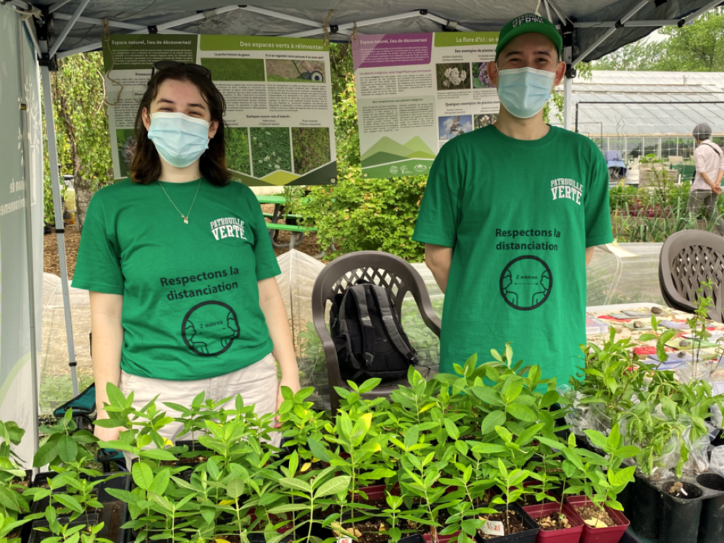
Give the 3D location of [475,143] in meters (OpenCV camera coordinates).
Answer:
(0.36, -0.40, 1.88)

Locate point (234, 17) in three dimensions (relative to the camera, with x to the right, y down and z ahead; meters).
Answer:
(-0.64, -1.27, 3.00)

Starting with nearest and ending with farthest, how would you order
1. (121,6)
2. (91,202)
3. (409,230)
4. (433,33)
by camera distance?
(91,202) → (121,6) → (433,33) → (409,230)

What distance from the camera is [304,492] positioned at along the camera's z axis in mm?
981

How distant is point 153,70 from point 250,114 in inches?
22.0

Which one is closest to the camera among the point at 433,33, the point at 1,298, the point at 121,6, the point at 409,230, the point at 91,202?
the point at 91,202

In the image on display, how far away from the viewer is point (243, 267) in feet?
5.73

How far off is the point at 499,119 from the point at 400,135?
1456 mm

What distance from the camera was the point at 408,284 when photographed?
3.56 metres

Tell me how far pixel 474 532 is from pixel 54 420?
10.1ft

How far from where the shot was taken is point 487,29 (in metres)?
3.37

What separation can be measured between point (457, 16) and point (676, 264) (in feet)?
7.07

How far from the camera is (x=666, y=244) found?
12.7 ft

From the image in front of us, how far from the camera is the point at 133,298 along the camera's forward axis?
1.64 meters

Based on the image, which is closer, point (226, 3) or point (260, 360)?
point (260, 360)

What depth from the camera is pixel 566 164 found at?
1.87 m

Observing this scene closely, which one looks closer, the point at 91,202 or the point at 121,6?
the point at 91,202

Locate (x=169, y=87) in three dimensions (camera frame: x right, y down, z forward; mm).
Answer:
(-562, -536, 1745)

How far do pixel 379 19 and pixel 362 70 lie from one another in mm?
279

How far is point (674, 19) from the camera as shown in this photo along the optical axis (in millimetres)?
2883

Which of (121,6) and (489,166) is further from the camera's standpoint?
(121,6)

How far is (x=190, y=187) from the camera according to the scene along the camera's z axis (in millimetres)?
1773

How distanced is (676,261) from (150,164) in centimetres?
343
